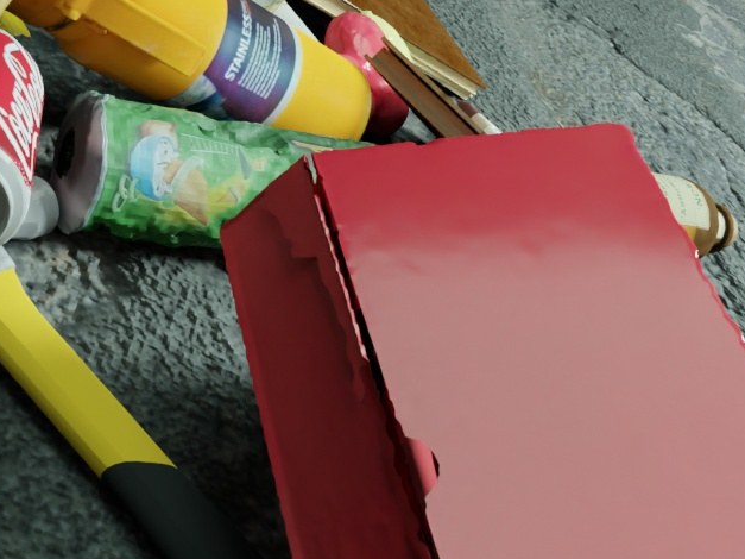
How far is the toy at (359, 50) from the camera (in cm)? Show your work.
Opposite edges: (341, 13), (396, 131)
Actual span ≈ 9.1 cm
Span in the image = √((396 - 341)² + (131 - 13)²) = 130 px
Focal length ≈ 1090 px
Depth = focal length × actual span / span in the image = 1090 × 9.1 / 130 = 76.3 cm
